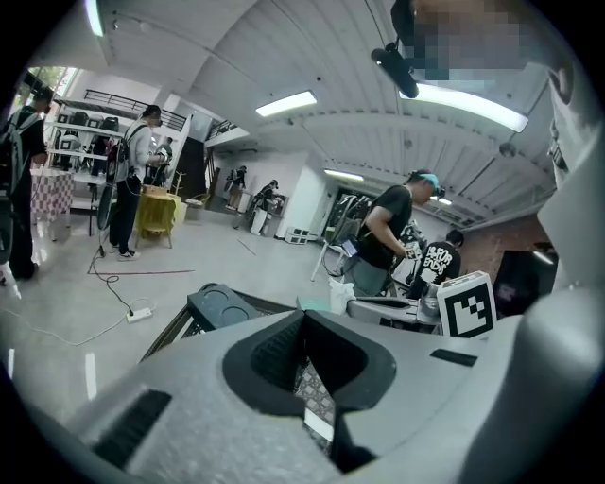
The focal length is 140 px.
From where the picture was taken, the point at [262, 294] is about 1.7 meters away.
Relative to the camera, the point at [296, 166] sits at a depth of 4.1 meters.
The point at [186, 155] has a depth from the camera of 5.1 meters.
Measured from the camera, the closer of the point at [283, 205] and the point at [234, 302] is the point at [234, 302].
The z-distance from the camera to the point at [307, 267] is 3.1 meters.
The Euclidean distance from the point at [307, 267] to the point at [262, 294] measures 1.5 meters.
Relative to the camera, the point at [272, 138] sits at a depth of 3.7 meters.
